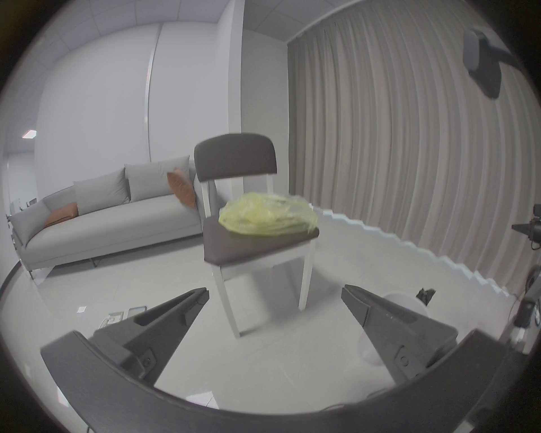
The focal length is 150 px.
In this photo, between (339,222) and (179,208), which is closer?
(179,208)

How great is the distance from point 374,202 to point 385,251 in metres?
0.55

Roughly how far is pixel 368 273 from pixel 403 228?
74.3 cm

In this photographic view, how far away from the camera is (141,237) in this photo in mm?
920

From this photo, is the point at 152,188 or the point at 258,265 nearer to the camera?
the point at 258,265

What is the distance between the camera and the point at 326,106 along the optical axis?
1.46 m

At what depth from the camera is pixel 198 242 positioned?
129.1cm

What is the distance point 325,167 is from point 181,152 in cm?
178.4

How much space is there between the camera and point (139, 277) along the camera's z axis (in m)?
0.78

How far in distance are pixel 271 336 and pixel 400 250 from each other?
1273 mm

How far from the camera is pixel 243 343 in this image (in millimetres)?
487

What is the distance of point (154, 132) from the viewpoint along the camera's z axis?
1.26m

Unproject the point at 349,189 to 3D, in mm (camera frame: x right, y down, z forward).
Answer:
(947, -336, 1603)

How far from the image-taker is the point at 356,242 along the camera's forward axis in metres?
1.21

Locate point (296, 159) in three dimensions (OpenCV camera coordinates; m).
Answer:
(0.417, -0.895, 2.188)

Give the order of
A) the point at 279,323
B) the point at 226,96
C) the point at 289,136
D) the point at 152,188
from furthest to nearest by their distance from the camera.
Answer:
the point at 289,136, the point at 152,188, the point at 226,96, the point at 279,323

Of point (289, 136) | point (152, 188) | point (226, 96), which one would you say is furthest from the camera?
point (289, 136)

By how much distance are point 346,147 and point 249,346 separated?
192.5 cm

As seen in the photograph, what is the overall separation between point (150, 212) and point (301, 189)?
198.0 centimetres

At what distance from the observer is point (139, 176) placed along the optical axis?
1.13m

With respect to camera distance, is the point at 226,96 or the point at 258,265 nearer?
the point at 258,265

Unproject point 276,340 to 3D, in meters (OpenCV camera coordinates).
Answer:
(0.027, 0.519, 0.506)

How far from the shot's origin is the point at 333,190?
5.856ft
